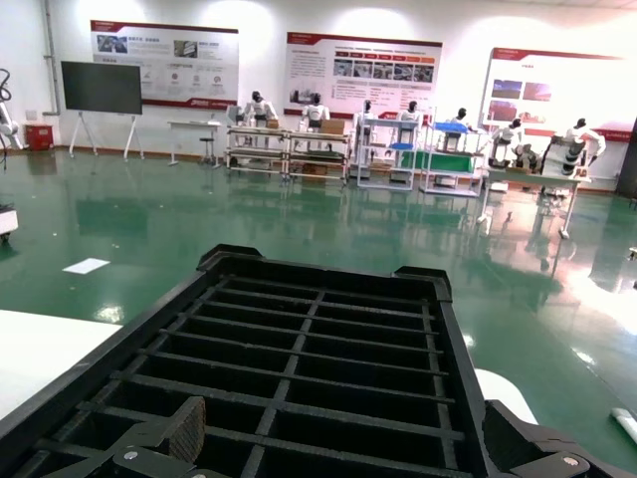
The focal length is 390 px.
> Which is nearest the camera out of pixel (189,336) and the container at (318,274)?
pixel (189,336)
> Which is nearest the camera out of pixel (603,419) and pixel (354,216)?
pixel (603,419)
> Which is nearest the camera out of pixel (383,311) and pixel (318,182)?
pixel (383,311)
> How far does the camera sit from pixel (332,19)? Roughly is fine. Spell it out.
five hundred seventy-seven centimetres
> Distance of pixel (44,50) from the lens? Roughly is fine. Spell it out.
six hundred sixteen centimetres
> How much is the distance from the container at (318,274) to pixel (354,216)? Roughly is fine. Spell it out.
three hundred sixty-eight centimetres
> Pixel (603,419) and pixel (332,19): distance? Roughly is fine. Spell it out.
five hundred ninety-one centimetres
